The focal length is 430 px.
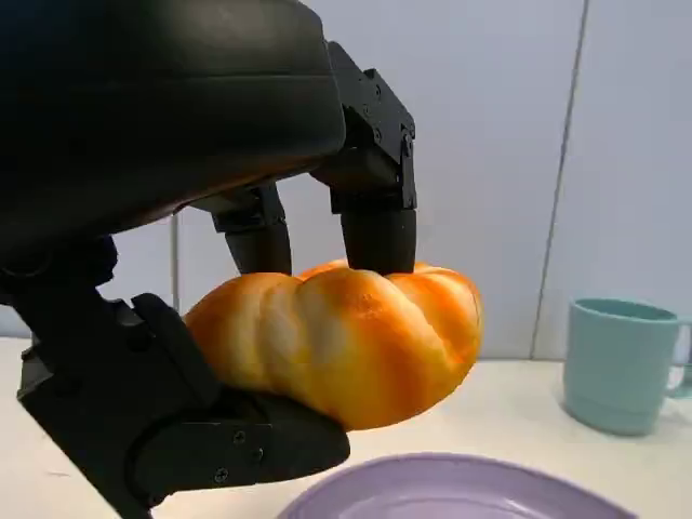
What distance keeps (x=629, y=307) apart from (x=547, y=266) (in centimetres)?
10.3

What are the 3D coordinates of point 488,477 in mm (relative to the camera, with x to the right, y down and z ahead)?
(76, 121, 235)

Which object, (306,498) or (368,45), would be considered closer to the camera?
(306,498)

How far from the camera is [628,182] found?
43.4 cm

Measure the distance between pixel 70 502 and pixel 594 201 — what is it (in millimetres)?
496

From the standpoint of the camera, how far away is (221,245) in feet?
1.45

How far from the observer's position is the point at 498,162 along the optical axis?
1.400ft

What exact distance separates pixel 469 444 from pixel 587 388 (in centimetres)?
11.0

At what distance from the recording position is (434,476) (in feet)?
0.77

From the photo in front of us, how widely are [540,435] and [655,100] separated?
0.34m

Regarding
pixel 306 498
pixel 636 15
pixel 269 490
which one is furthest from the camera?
pixel 636 15

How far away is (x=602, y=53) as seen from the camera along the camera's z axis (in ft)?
1.33

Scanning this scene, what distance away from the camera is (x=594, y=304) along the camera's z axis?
36.8 cm

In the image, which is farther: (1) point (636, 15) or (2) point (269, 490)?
(1) point (636, 15)

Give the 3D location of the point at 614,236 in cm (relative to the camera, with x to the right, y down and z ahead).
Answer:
(27.8, -2.7, 44.8)

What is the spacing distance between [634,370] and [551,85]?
0.890ft

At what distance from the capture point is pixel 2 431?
0.29 metres

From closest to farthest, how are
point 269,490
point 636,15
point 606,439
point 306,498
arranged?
point 306,498, point 269,490, point 606,439, point 636,15

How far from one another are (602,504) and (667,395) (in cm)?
18.9

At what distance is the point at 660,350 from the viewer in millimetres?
308

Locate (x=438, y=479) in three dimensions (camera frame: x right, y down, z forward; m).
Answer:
(0.048, 0.122, 0.235)

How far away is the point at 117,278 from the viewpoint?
0.45 metres
